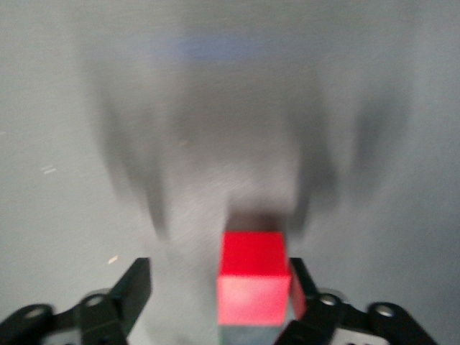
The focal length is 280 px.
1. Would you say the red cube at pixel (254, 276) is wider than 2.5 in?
no
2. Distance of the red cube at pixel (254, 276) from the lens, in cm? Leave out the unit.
12.9
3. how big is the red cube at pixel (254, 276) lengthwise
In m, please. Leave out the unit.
0.047
